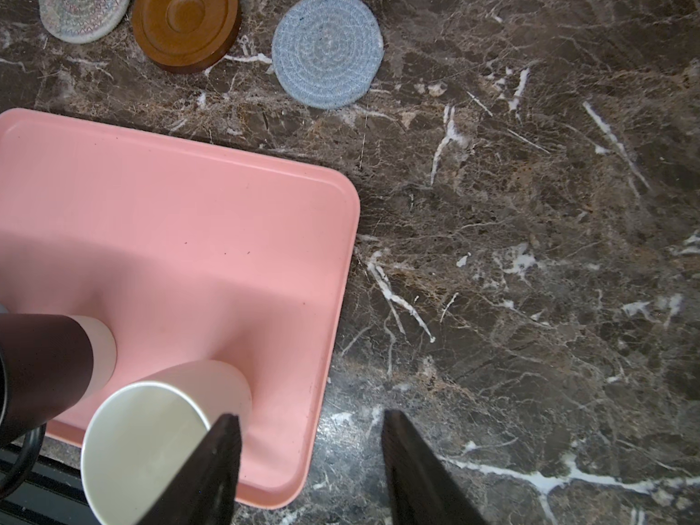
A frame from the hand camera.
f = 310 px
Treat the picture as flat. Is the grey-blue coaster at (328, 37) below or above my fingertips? above
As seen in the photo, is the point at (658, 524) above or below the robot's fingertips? below
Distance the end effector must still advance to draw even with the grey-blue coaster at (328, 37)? ~28.1 centimeters
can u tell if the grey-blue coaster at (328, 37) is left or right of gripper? right
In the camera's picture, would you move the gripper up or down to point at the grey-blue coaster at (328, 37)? up
